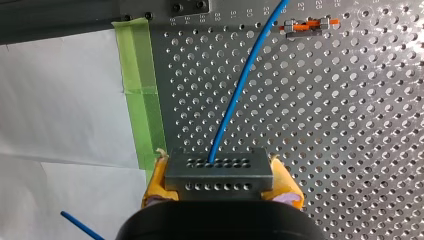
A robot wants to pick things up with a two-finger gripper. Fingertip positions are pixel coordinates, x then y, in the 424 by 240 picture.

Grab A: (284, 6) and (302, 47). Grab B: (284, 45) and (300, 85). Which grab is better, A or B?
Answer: A

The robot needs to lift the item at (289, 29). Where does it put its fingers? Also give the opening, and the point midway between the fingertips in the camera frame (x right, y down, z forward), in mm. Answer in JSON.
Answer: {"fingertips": [[306, 45], [307, 4]], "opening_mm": 30, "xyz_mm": [73, -80, 235]}

